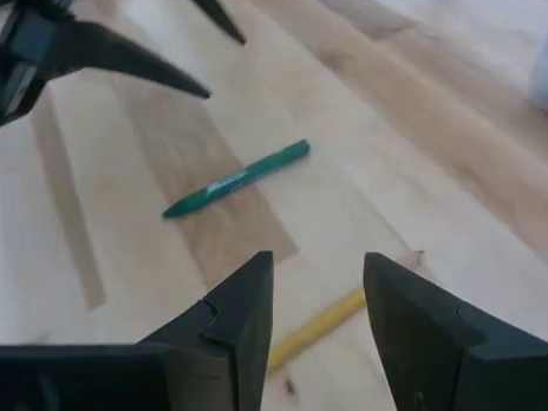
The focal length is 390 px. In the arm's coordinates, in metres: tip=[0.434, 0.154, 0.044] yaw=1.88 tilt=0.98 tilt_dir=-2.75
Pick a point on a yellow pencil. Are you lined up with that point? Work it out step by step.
Yellow pencil: pixel (314, 328)
Spot straight below the gripper: (325, 331)
Error right in the image ~ -0.005 m
Error up in the image ~ 0.001 m
Image right, in the arm's axes = (cos(yaw), sin(yaw)) = (cos(1.88), sin(1.88)) = (-0.304, 0.953)
Image up, in the arm's axes = (-sin(yaw), cos(yaw)) = (-0.953, -0.304)
Move = error right * image right + error up * image up = -0.005 * (-0.304, 0.953) + 0.001 * (-0.953, -0.304) = (0.001, -0.005) m
New position = tip + move = (0.434, 0.154) + (0.001, -0.005) = (0.435, 0.149) m
Distance to move = sqrt(0.001**2 + (-0.005)**2) = 0.005 m
Lined up (within 0.02 m)? 0.005 < 0.02, so yes
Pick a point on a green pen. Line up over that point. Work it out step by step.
Green pen: pixel (237, 178)
Spot straight below the gripper: (325, 331)
Error right in the image ~ -0.042 m
Error up in the image ~ 0.082 m
Image right, in the arm's axes = (cos(yaw), sin(yaw)) = (cos(1.88), sin(1.88)) = (-0.304, 0.953)
Image up, in the arm's axes = (-sin(yaw), cos(yaw)) = (-0.953, -0.304)
Move = error right * image right + error up * image up = -0.042 * (-0.304, 0.953) + 0.082 * (-0.953, -0.304) = (-0.065, -0.065) m
New position = tip + move = (0.434, 0.154) + (-0.065, -0.065) = (0.369, 0.089) m
Distance to move = sqrt((-0.065)**2 + (-0.065)**2) = 0.092 m
Already lined up (within 0.02 m)? 0.092 >= 0.02, so no
